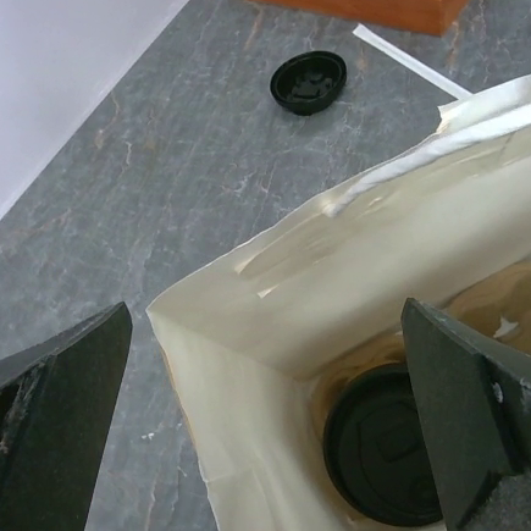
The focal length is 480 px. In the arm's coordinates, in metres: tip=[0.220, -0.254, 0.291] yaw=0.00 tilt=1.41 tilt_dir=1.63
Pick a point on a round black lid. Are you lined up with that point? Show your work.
Round black lid: pixel (376, 459)
Spot straight below the gripper: (382, 444)
Error right in the picture ≈ 0.010 m
Error up in the picture ≈ -0.026 m
Picture right, in the arm's axes = (cos(yaw), sin(yaw)) = (cos(0.00), sin(0.00)) = (1.000, 0.000)
Picture up, in the arm's axes = (-sin(yaw), cos(yaw)) = (0.000, 1.000)
Move = error right × picture right + error up × picture up = 0.010 × (1.000, 0.000) + (-0.026) × (0.000, 1.000) = (0.010, -0.026) m
New position = tip + move = (0.220, -0.254) + (0.010, -0.026) = (0.230, -0.280) m
Length of the move = √(0.010² + (-0.026)²) = 0.028 m
Lined up (within 0.02 m)? 0.028 ≥ 0.02, so no
